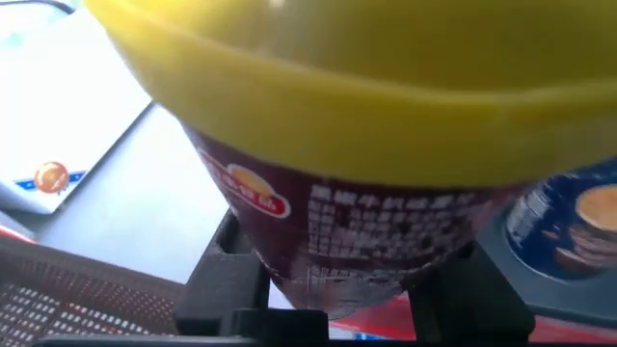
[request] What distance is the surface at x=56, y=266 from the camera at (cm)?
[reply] 35.3
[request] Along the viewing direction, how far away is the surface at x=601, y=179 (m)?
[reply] 0.164
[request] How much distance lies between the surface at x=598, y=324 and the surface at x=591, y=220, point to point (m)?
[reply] 0.087
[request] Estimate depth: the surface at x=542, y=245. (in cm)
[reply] 21.3
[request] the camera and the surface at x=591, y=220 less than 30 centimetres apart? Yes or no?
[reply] yes
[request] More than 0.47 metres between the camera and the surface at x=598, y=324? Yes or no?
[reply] no
